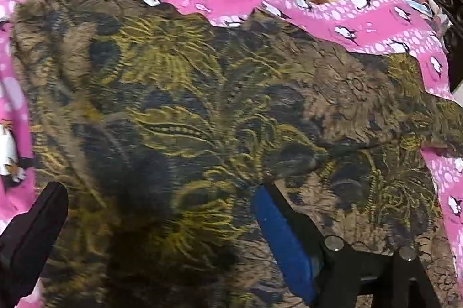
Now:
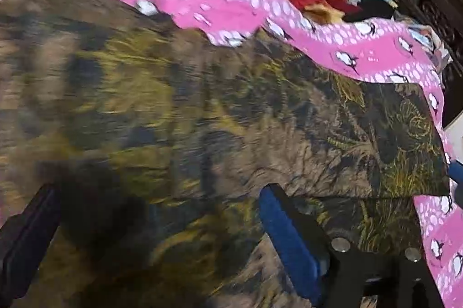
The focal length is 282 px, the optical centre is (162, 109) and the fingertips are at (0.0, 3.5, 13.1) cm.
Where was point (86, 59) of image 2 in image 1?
[103, 42]
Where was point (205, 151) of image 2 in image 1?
[214, 111]
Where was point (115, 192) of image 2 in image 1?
[137, 147]
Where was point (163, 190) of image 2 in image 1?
[178, 144]
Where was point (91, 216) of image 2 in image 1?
[117, 168]
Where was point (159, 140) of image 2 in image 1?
[172, 102]
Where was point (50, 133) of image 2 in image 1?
[78, 100]
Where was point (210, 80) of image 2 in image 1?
[213, 51]
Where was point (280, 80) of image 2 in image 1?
[280, 54]
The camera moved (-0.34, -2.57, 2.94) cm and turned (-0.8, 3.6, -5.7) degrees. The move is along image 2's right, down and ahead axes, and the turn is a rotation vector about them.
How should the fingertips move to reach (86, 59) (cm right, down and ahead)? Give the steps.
Match in image 1: (103, 42)
Lens distortion: small
Corrected for the turn = (103, 42) rotated by (0.8, -3.6, 5.7) degrees = (91, 30)
Disparity in y = 30 - 59 = -29 px
Pixels from centre = 30 - 109 = -79 px
Depth = (focal length * move down - pixels from centre * move ahead) / disparity = (282 * (-2.57) - (-79) * 2.94) / (-29) = (-724.74 - (-232.26)) / (-29) = -492.48 / (-29) = 17.0 cm
Right of the camera ≈ -4.8 cm
Down from the camera ≈ -3.1 cm
Offset = (right, down, depth) - fingertips = (-4.8, -3.1, 17.0) - (0.0, 3.5, 13.1) = (-4.8, -6.6, 3.9) cm
Between the fingers? no
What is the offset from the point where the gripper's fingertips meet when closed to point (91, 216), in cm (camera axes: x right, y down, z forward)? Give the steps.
Match in image 1: (117, 168)
Lens distortion: too large to triangulate
Estimated depth ≈ 13.6 cm
Right of the camera ≈ -3.7 cm
Down from the camera ≈ 5.6 cm
Offset = (right, down, depth) - fingertips = (-3.7, 5.6, 13.6) - (0.0, 3.5, 13.1) = (-3.7, 2.1, 0.5) cm
Between the fingers? no
